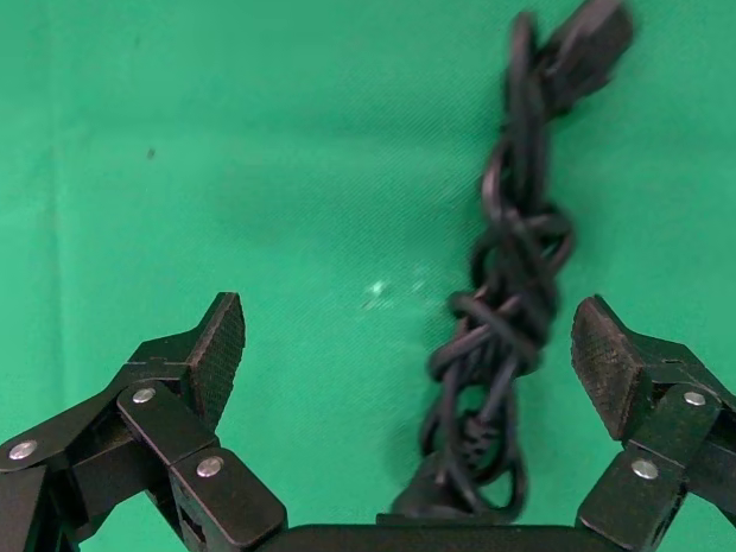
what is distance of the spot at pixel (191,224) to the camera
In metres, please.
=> 0.225m
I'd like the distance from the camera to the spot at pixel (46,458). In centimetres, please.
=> 9.2cm
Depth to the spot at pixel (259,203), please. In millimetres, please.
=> 220mm
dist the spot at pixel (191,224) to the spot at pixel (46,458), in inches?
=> 5.7in
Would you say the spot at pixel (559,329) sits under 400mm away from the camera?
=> yep
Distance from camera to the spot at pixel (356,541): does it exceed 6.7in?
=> nope
